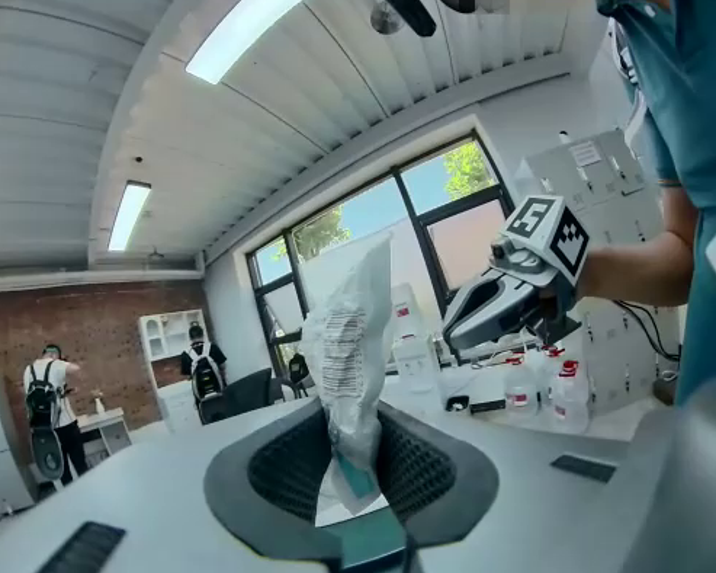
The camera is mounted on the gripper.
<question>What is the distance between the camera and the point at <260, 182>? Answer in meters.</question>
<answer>I'd say 2.588 meters.</answer>
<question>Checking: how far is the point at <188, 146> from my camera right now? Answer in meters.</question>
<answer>It's about 1.542 meters away.</answer>
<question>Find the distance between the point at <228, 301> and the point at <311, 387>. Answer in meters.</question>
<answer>roughly 2.261 meters</answer>
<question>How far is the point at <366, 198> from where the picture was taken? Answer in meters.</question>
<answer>Around 2.868 meters.</answer>
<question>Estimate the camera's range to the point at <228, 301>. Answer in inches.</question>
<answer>Somewhere near 144.6 inches.</answer>
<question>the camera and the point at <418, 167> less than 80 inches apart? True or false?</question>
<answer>False</answer>
